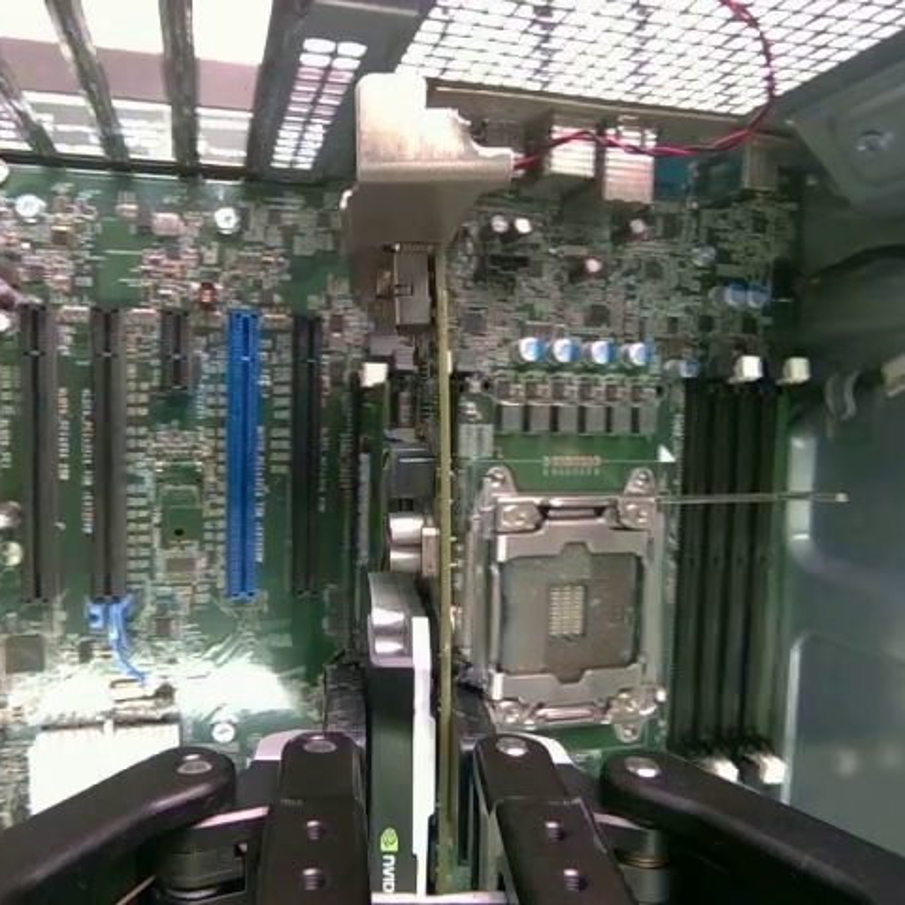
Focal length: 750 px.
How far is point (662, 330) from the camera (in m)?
0.269
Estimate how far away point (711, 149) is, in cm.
24.3
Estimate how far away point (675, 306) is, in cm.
26.9
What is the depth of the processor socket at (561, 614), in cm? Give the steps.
True size ≈ 8.3 cm
Edge pixels: (560, 724), (563, 495)
Size in the image = sqrt((563 - 560)^2 + (724 - 495)^2) = 229 px
Depth = focal length * true size / size in the image = 750 * 8.3 / 229 = 27.2 cm
